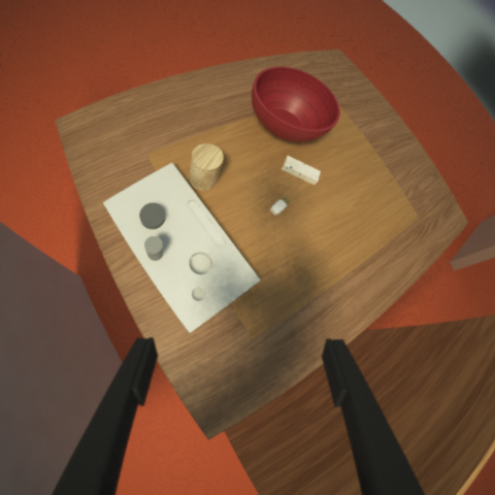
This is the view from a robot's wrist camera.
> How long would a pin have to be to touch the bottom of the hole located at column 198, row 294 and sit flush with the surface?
0.7 cm.
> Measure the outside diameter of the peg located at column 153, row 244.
2.2 cm.
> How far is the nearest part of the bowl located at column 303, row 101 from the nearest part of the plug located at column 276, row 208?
9.2 cm.
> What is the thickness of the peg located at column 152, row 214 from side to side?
3.5 cm.
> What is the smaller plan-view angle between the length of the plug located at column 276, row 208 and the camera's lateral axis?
45 degrees.
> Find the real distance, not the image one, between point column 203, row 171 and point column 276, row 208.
12.5 cm.
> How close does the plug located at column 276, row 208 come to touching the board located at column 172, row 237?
8.5 cm.
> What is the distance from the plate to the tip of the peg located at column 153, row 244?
3.5 cm.
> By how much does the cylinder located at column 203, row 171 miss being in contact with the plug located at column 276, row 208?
9.1 cm.
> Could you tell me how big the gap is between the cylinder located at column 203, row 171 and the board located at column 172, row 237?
1.0 cm.
